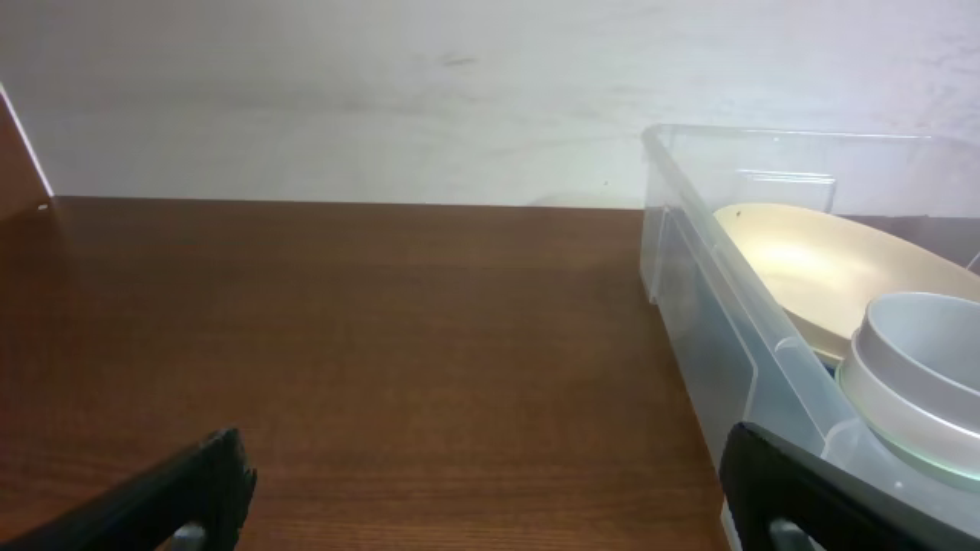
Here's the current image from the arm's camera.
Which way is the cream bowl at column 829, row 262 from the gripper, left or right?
Right

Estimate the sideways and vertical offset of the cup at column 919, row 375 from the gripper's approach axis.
Right by 16.5 centimeters, down by 4.5 centimeters

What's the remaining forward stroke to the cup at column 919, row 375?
8.3 centimeters

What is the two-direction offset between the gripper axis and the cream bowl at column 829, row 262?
Right by 28.8 centimeters, down by 10.3 centimeters

